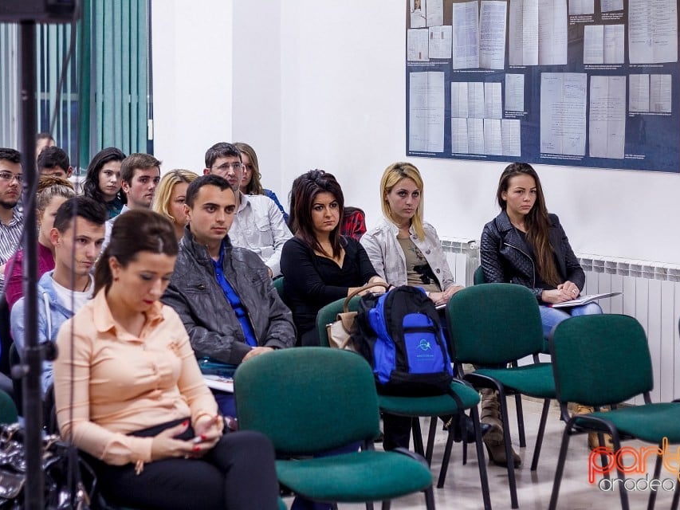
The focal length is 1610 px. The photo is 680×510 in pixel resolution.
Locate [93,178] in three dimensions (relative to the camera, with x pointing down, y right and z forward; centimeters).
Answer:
(-41, -132, 862)

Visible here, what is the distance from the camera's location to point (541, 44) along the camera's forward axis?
324 inches

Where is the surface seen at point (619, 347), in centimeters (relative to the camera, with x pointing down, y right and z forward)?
(32, 98, 565)

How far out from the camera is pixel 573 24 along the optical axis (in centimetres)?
796

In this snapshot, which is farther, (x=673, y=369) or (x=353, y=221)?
(x=353, y=221)

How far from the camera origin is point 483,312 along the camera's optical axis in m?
6.30

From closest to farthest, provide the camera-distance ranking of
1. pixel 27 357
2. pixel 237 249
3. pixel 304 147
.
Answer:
1. pixel 27 357
2. pixel 237 249
3. pixel 304 147

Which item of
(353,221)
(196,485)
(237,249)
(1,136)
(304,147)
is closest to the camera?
(196,485)

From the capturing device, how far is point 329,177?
7105mm

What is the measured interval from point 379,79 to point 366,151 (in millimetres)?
464

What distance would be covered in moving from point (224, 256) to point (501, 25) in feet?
11.1

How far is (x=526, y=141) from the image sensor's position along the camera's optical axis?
844 centimetres

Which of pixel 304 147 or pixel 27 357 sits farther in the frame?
pixel 304 147

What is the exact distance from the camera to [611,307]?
777cm

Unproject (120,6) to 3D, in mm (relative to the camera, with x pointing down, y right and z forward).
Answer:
(-1876, -1656, 12145)

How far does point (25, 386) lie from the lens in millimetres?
3094

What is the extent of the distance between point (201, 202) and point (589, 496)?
1820 mm

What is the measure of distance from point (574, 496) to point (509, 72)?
317 cm

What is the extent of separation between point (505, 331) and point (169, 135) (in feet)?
16.5

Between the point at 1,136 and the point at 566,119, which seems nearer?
the point at 566,119

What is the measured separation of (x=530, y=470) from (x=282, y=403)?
7.08 feet

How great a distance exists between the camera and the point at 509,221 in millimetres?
7668

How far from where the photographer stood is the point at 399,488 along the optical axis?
14.0ft
